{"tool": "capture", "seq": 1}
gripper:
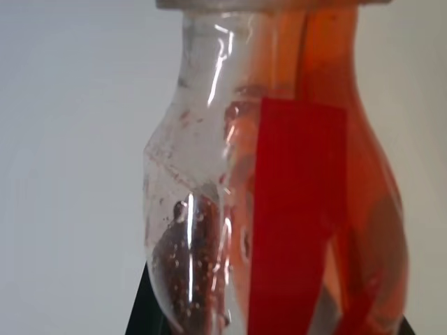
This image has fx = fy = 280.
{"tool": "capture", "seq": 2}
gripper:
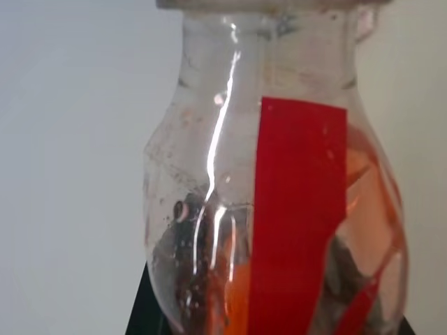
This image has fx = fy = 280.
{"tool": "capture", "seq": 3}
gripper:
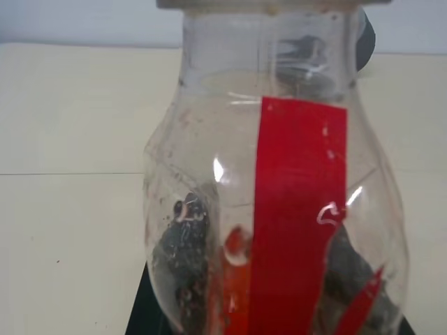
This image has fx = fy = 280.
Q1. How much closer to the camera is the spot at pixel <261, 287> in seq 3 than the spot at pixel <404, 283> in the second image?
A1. 8.6 centimetres.

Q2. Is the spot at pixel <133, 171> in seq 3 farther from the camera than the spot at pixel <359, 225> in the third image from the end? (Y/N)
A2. Y.

